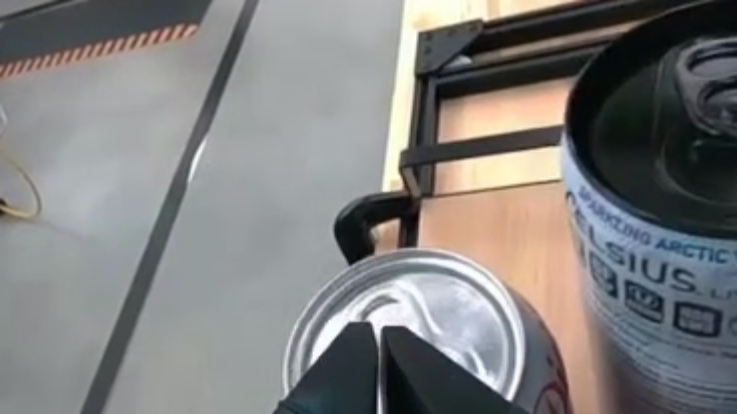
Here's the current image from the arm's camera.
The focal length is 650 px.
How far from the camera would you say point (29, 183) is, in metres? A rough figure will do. 2.3
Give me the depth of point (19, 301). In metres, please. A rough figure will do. 1.9
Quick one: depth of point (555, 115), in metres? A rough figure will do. 0.5
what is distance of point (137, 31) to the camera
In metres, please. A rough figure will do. 2.7
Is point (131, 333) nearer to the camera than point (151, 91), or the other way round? point (131, 333)
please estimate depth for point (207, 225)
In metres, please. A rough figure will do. 1.8
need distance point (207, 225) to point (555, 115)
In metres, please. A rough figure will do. 1.5
